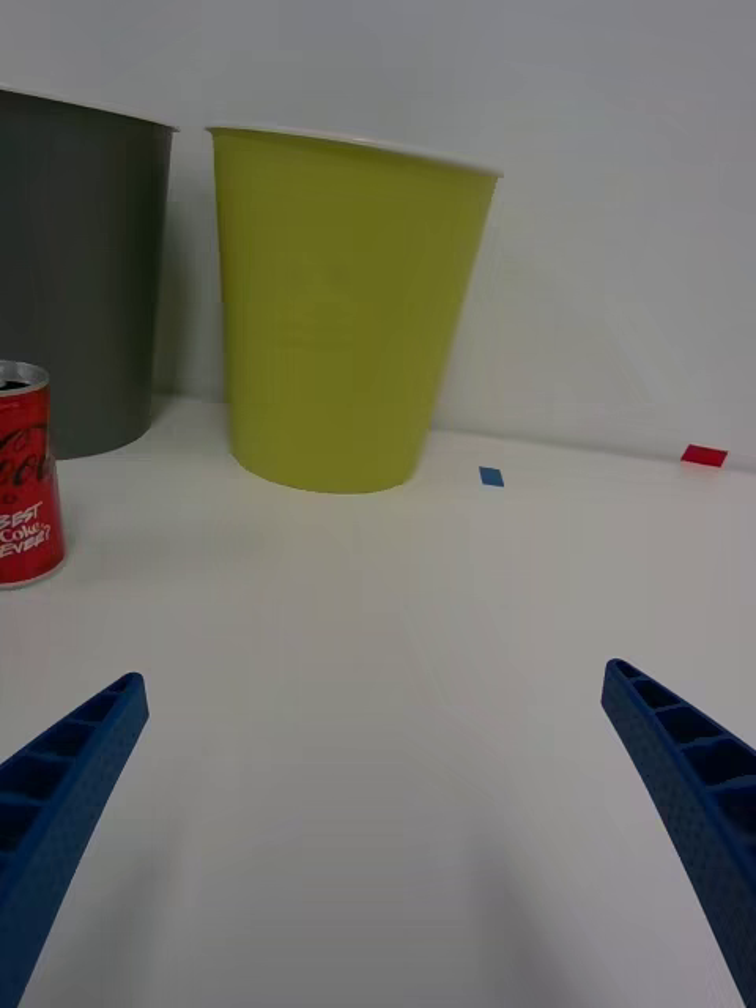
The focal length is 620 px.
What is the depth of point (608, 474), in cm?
57.7
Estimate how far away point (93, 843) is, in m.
0.204
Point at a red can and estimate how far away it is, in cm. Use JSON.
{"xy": [27, 474], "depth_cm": 29.1}
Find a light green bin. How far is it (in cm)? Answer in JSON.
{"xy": [342, 307], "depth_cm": 39.3}
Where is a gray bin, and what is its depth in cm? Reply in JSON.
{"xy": [76, 270], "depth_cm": 39.6}
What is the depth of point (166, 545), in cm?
36.8
